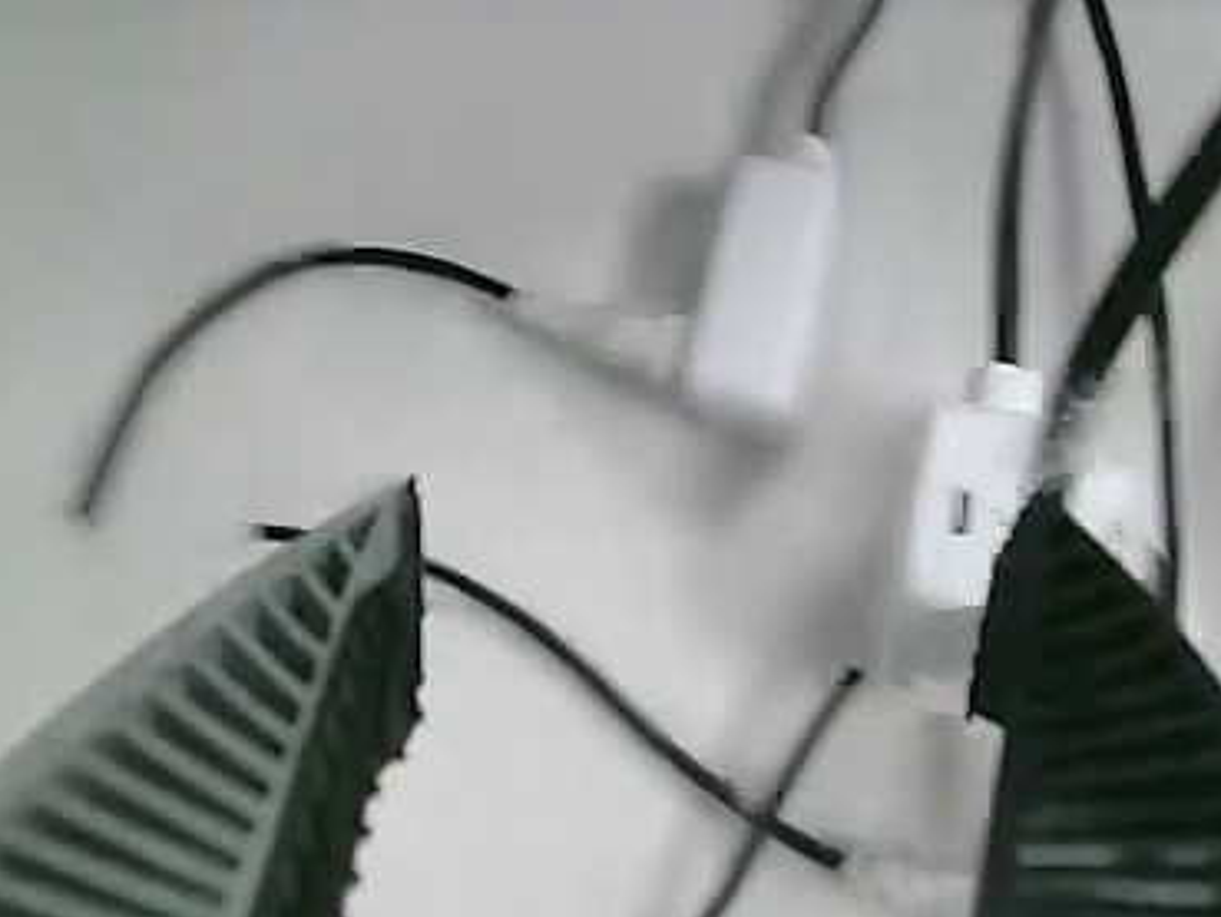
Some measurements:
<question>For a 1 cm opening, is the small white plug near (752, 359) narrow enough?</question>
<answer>no</answer>
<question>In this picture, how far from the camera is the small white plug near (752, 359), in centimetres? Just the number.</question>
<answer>27.3</answer>
